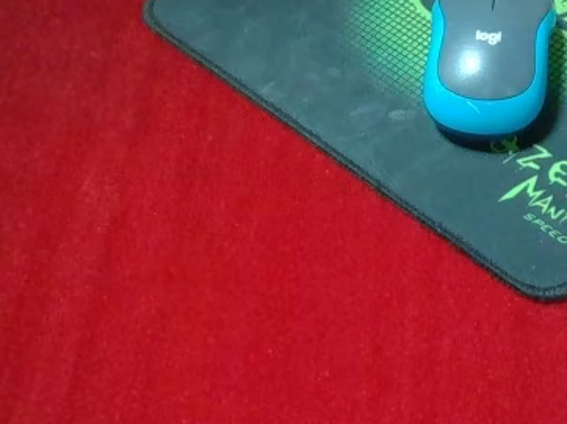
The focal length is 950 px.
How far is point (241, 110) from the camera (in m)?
0.457
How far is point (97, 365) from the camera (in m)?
0.390
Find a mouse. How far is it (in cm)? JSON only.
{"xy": [487, 58], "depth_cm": 41.7}
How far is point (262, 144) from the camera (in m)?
0.446
